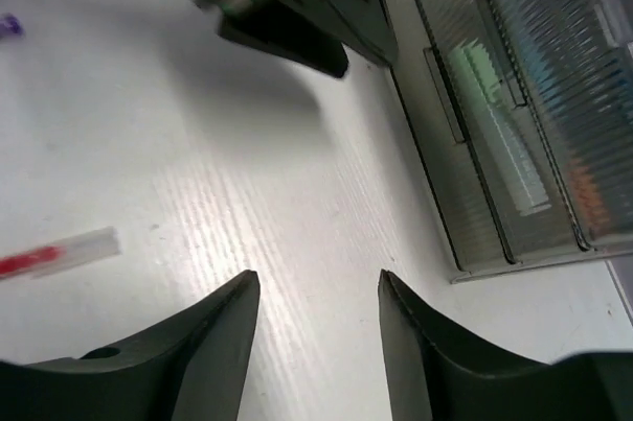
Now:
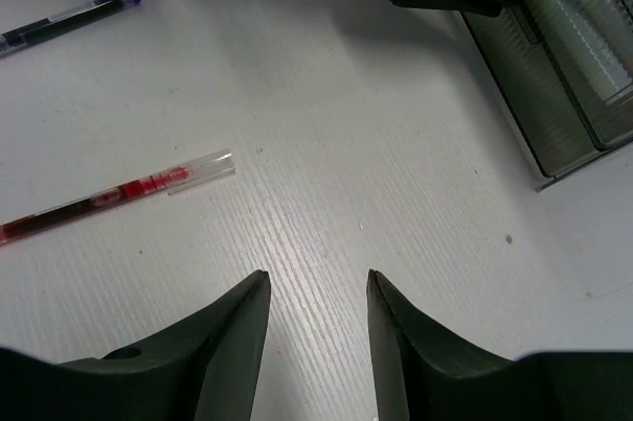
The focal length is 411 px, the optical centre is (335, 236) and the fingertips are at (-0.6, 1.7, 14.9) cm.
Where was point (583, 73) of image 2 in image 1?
[502, 178]
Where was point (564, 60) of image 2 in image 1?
[486, 161]
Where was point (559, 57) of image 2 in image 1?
[481, 158]
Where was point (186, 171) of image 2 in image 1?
[57, 251]
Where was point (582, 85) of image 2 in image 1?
[500, 189]
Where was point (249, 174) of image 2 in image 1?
[139, 255]
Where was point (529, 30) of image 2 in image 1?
[457, 127]
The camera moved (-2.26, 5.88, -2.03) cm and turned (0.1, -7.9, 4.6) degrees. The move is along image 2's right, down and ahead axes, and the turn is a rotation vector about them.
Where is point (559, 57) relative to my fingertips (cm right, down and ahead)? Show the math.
In image 1: (481, 158)
Lens distortion: small
With the camera's turn undone = (481, 158) rotated by (-0.1, 7.9, -4.6) degrees = (541, 140)
Shift in y = 140 − 57 = 83 px
Pixels from centre = 140 − 236 = -96 px
Depth = (focal length × move down − pixels from centre × move ahead) ÷ shift = (411 × 5.88 − (-96) × (-2.03)) ÷ 83 = (2416.68 − 194.88) ÷ 83 = 2221.8 ÷ 83 = 26.8 cm
Right of the camera ≈ 14.9 cm
Down from the camera ≈ -11.8 cm
From the fingertips = (right, down, depth) − fingertips = (14.9, -11.8, 26.8) − (-0.6, 1.7, 14.9) = (15.5, -13.5, 11.9) cm
Between the fingers? no
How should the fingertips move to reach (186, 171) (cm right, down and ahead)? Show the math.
In image 1: (57, 251)
Lens distortion: small
With the camera's turn undone = (57, 251) rotated by (-0.1, 7.9, -4.6) degrees = (135, 269)
Shift in y = 269 − 171 = 98 px
Pixels from centre = 269 − 236 = 33 px
Depth = (focal length × move down − pixels from centre × move ahead) ÷ shift = (411 × 5.88 − 33 × (-2.03)) ÷ 98 = (2416.68 − (-66.99)) ÷ 98 = 2483.67 ÷ 98 = 25.3 cm
Right of the camera = (x − centre x) × depth ÷ focal length = (186 − 335) × 25.3 ÷ 411 = -9.2 cm
Down from the camera = (y − centre y) × depth ÷ focal length = (171 − 236) × 25.3 ÷ 411 = -4.0 cm
From the fingertips = (right, down, depth) − fingertips = (-9.2, -4.0, 25.3) − (-0.6, 1.7, 14.9) = (-8.6, -5.7, 10.4) cm
Between the fingers? no
